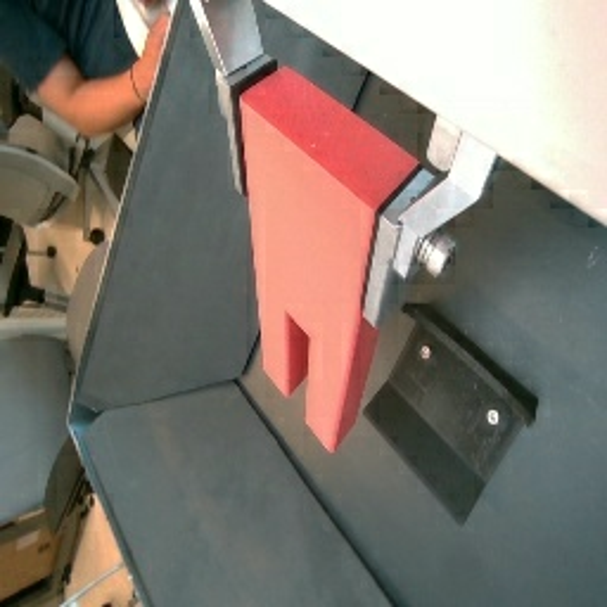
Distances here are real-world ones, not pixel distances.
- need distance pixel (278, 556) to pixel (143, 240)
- roughly 33.2 cm
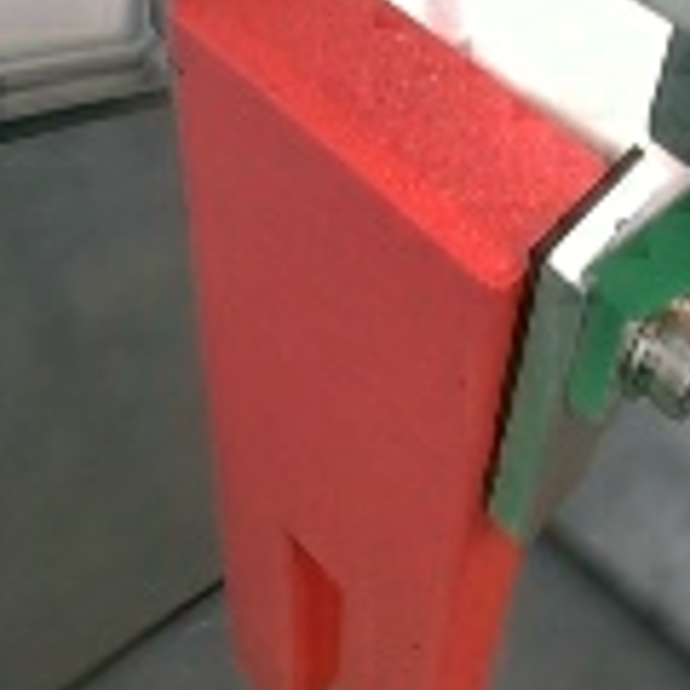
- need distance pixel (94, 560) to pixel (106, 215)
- roughly 14.1 cm
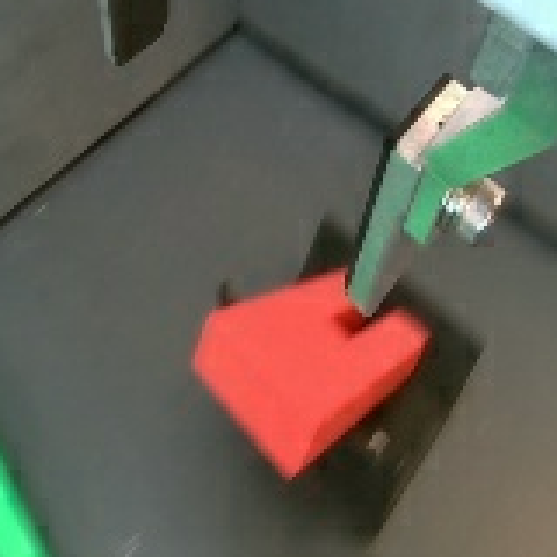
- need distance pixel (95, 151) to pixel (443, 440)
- roughly 32.9 cm
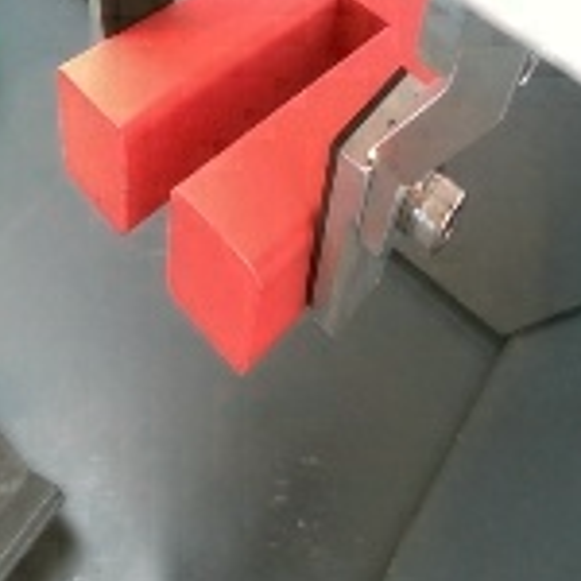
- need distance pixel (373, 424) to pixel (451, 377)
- roughly 4.9 cm
